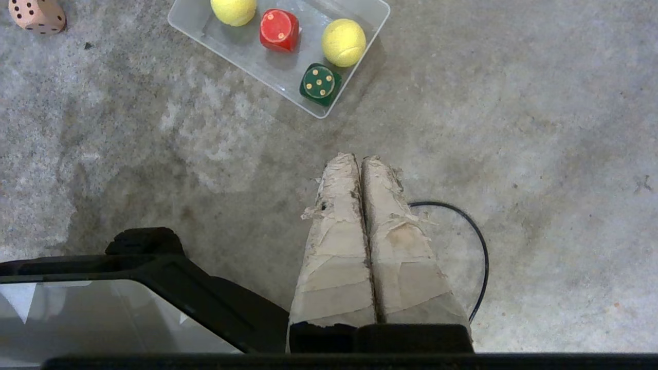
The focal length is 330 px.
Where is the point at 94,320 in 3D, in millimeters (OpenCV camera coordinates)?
(-238, 136, 333)

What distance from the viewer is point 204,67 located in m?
0.552

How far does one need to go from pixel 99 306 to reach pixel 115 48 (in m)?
0.445

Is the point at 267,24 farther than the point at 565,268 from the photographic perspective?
No

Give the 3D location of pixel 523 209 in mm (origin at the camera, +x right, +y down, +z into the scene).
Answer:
(324, 36, 544)

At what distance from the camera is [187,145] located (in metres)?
0.569

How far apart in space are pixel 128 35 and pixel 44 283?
424 millimetres

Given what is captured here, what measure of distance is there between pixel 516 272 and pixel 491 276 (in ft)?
0.144

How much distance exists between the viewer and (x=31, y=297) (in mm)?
333

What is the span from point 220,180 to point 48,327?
0.981ft

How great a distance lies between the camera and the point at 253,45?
0.540 m

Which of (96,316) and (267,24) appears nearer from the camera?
(96,316)

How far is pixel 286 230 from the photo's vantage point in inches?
22.61

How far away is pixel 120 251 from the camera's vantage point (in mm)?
482

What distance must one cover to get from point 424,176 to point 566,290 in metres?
0.320

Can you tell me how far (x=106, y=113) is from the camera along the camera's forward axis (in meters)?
0.572

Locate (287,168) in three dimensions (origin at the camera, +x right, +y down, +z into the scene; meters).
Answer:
(-0.072, -0.033, 0.562)

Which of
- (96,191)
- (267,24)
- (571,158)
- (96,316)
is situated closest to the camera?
(96,316)

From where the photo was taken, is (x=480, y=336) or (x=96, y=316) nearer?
(x=96, y=316)

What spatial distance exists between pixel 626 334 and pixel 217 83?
0.831m

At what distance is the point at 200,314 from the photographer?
344 mm

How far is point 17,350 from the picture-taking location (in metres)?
0.344

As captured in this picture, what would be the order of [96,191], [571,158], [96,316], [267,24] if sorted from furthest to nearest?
[96,191], [571,158], [267,24], [96,316]
